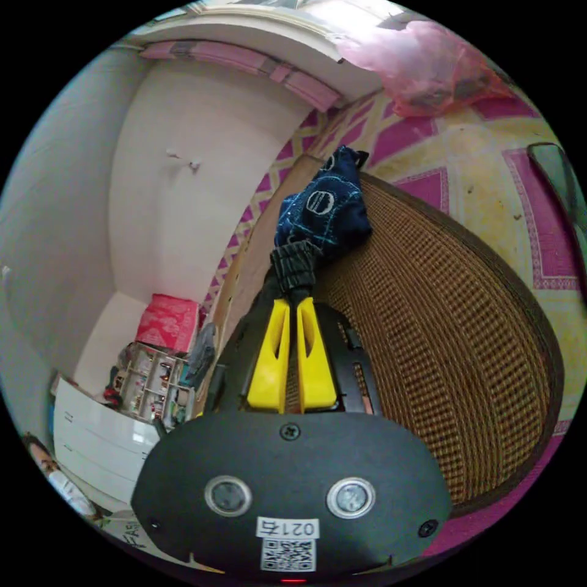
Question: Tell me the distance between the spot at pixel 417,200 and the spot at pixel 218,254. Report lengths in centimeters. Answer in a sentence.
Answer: The real-world distance between the spot at pixel 417,200 and the spot at pixel 218,254 is approximately 283.3 cm.

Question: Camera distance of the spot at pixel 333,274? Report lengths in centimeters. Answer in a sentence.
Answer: From the lens, the spot at pixel 333,274 is about 34.6 cm away.

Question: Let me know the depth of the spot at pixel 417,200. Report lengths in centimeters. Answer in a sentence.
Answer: The spot at pixel 417,200 lies at roughly 22.5 cm from the camera.

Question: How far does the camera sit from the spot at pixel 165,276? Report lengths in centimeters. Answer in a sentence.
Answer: The distance from the camera to the spot at pixel 165,276 is 284.9 cm.

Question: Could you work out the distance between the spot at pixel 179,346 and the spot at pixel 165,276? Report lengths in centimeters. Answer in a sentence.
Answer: In the real scene, the spot at pixel 179,346 and the spot at pixel 165,276 are separated by 140.5 cm, point to point.

